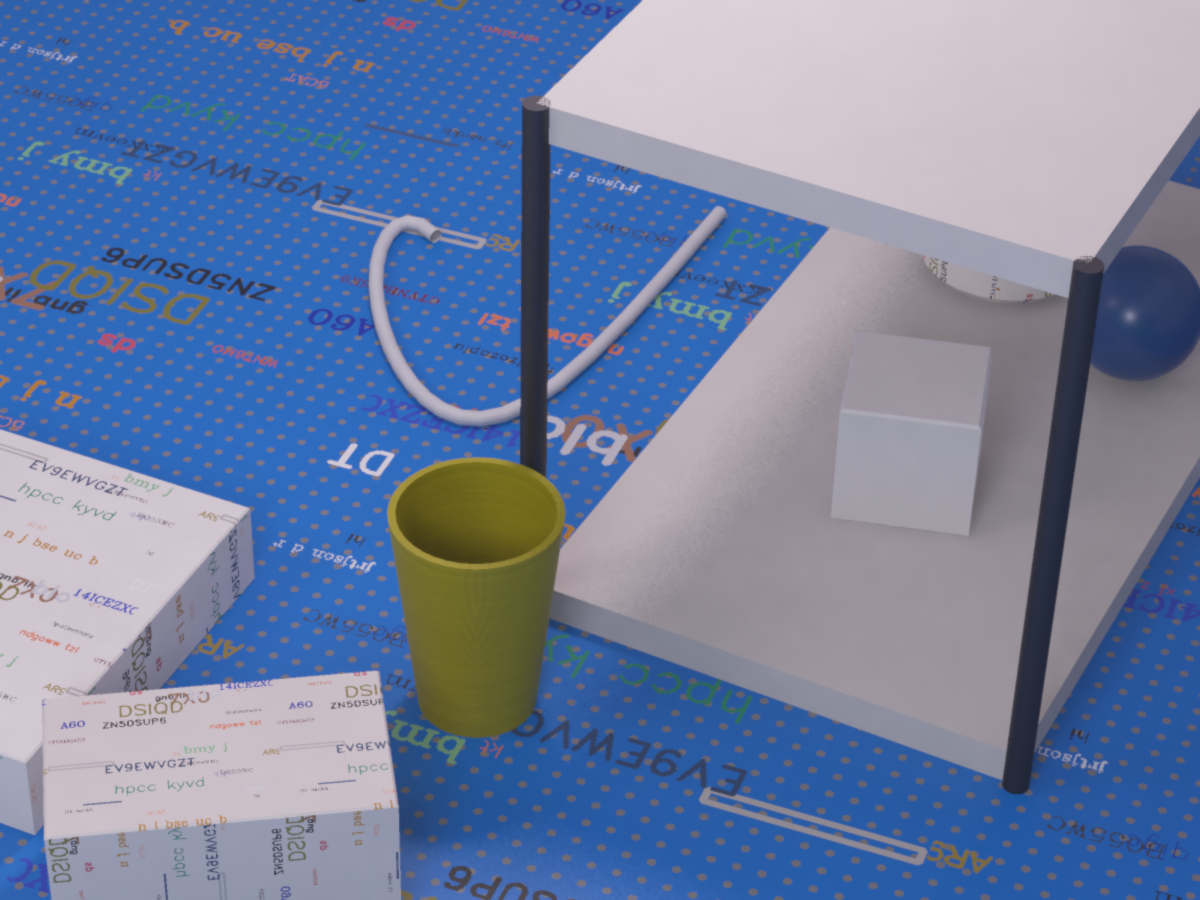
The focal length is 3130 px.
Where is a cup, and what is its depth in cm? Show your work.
Position in the image: (476, 606)
Edges: (442, 729), (484, 458)
Apparent size = √((484 − 442)² + (729 − 458)²) = 274 px
Physical size ≈ 10.7 cm
Depth = focal length × physical size ÷ apparent size = 3130 × 10.7 ÷ 274 = 122.2 cm
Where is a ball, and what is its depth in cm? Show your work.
Position in the image: (1145, 315)
Edges: (1140, 380), (1159, 249)
Apparent size = √((1159 − 1140)² + (380 − 249)²) = 132 px
Physical size ≈ 5.7 cm
Depth = focal length × physical size ÷ apparent size = 3130 × 5.7 ÷ 132 = 135.2 cm
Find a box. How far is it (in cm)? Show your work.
Position in the image: (222, 793)
Edges: (43, 794), (394, 785)
Apparent size = √((394 − 43)² + (794 − 785)²) = 351 px
Physical size ≈ 12.1 cm
Depth = focal length × physical size ÷ apparent size = 3130 × 12.1 ÷ 351 = 107.9 cm
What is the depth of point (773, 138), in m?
1.106
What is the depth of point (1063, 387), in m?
1.074
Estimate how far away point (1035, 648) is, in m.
1.145
